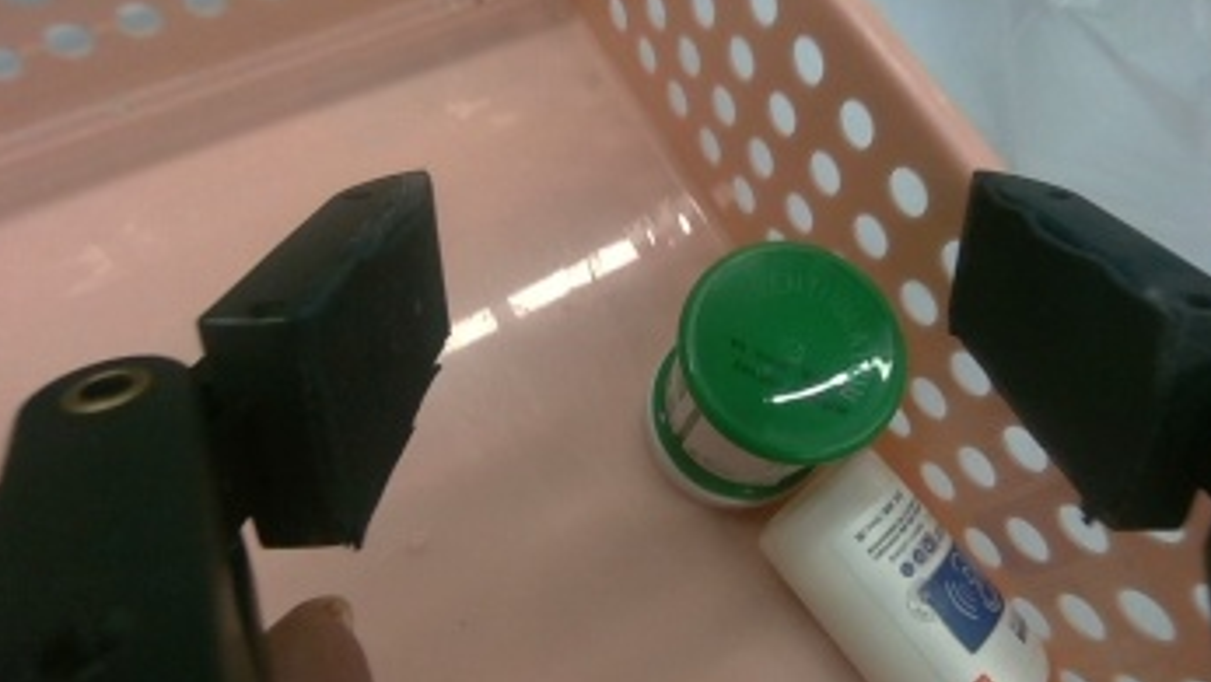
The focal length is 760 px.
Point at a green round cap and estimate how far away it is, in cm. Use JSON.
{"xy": [792, 351], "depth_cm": 12.8}
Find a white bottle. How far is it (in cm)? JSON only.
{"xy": [925, 627], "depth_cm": 13.5}
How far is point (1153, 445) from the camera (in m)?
0.076
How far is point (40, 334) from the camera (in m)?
0.166
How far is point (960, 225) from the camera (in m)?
0.116
